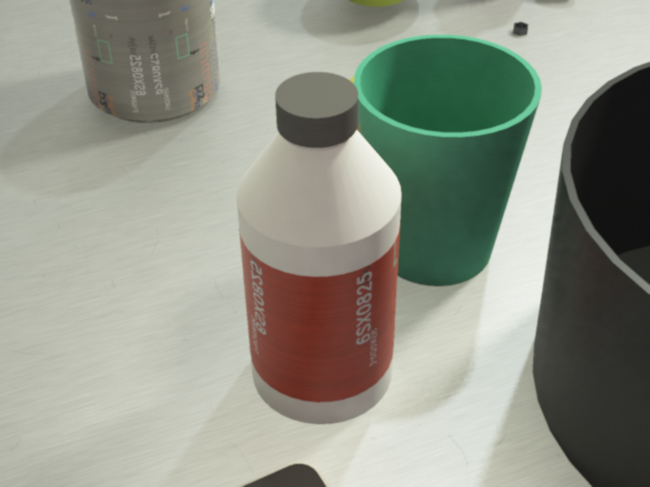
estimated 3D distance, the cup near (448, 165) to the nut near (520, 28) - 27.5 cm
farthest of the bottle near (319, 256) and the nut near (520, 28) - the nut
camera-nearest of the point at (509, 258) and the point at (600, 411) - the point at (600, 411)
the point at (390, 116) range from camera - 50.0 cm
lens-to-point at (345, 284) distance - 38.4 cm
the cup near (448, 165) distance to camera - 43.8 cm
